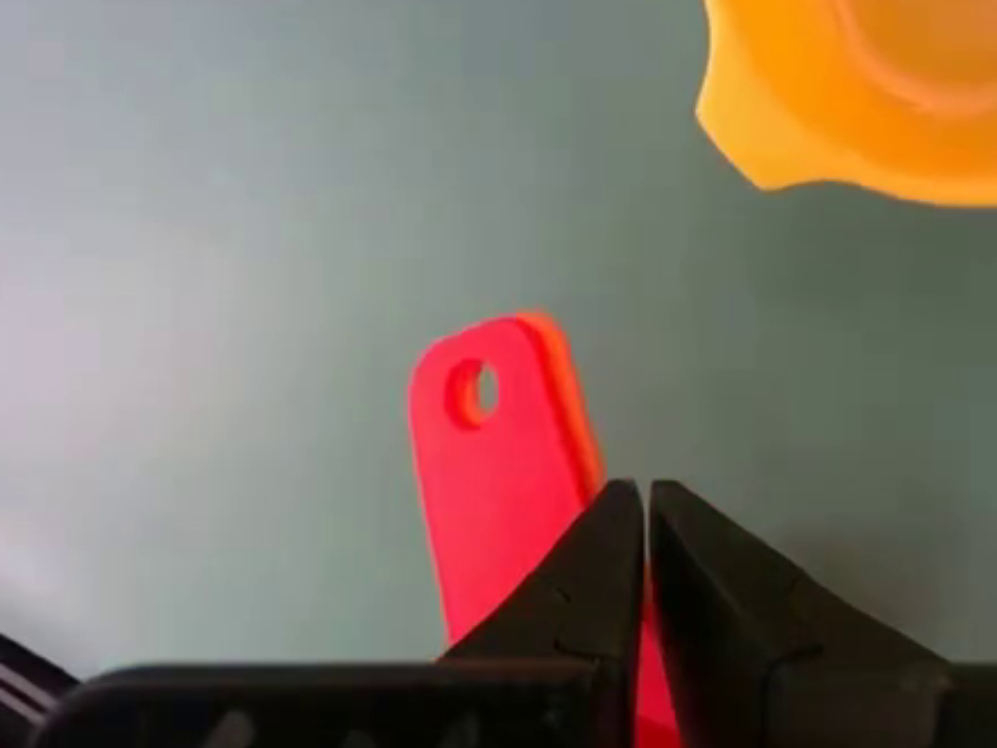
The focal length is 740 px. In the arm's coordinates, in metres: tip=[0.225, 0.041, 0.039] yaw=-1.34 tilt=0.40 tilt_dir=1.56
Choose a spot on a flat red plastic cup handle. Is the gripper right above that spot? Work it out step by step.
Flat red plastic cup handle: at (504, 456)
Spot straight below the gripper: (715, 421)
Gap right in the picture ≈ -0.021 m
Gap up in the picture ≈ 0.008 m, after correcting for the viewing angle (in raw pixels, the point is below the landing spot)
Picture right, in the arm's axes = (cos(yaw), sin(yaw)) = (cos(-1.34), sin(-1.34)) = (0.229, -0.973)
Picture up, in the arm's axes = (-sin(yaw), cos(yaw)) = (0.973, 0.229)
Move = gap right × picture right + gap up × picture up = -0.021 × (0.229, -0.973) + 0.008 × (0.973, 0.229) = (0.003, 0.022) m
New position = tip + move = (0.225, 0.041) + (0.003, 0.022) = (0.228, 0.063) m
Length of the move = √(0.003² + 0.022²) = 0.022 m
Lined up (within 0.02 m)? 0.022 ≥ 0.02, so no
